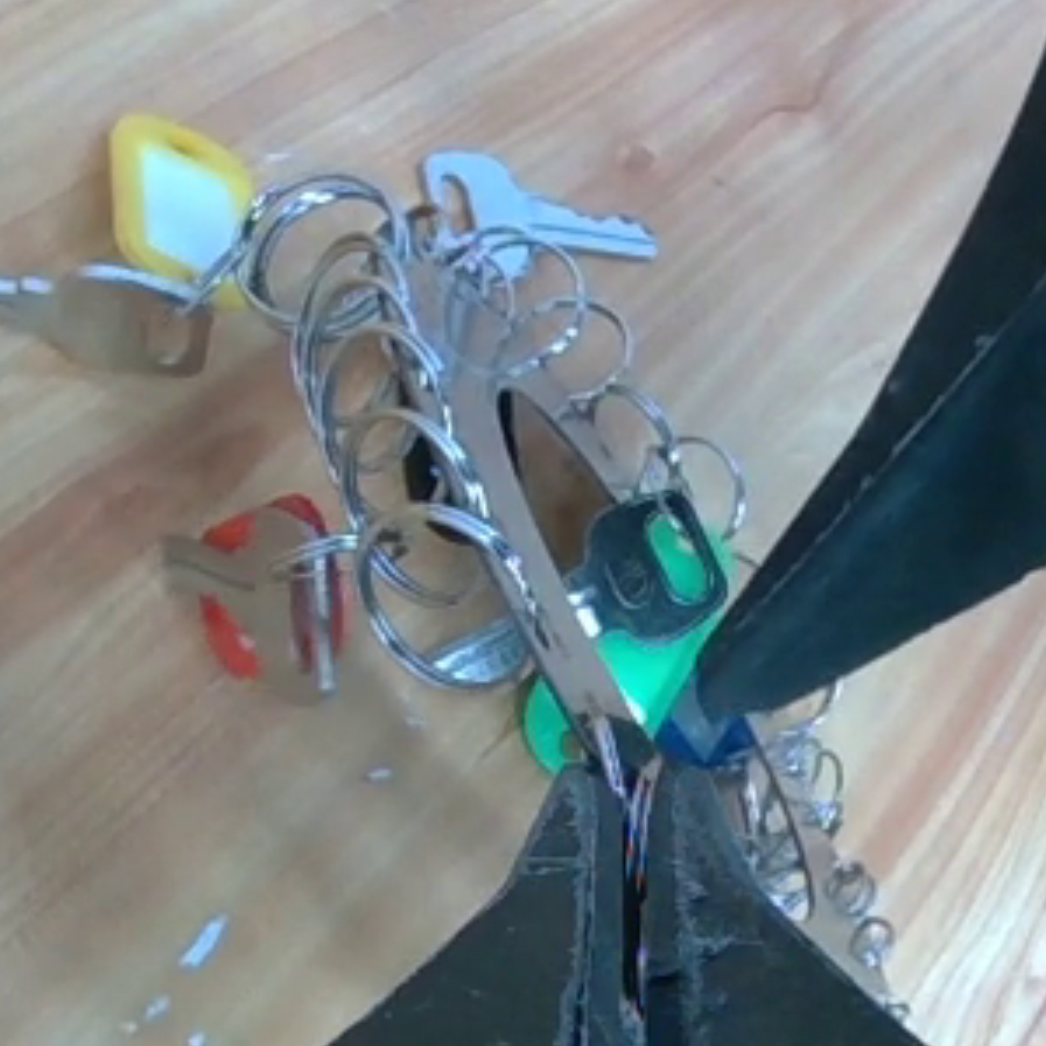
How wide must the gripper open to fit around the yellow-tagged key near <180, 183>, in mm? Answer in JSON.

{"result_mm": 20}

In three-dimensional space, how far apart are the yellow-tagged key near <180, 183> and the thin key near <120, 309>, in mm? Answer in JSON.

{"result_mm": 22}

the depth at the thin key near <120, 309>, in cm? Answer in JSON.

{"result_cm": 23}

